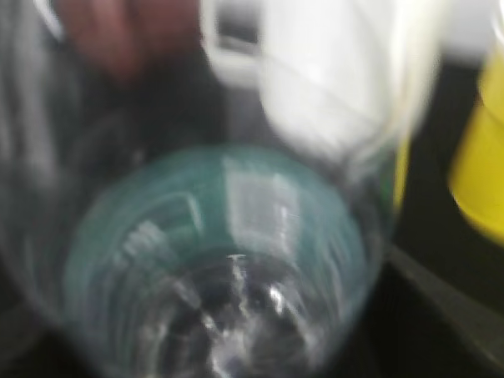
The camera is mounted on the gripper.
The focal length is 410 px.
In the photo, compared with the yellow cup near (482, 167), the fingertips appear lower.
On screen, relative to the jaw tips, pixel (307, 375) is lower.
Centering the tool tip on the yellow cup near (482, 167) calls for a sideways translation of 8.7 cm to the right.
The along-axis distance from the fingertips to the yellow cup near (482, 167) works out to 3.6 cm.
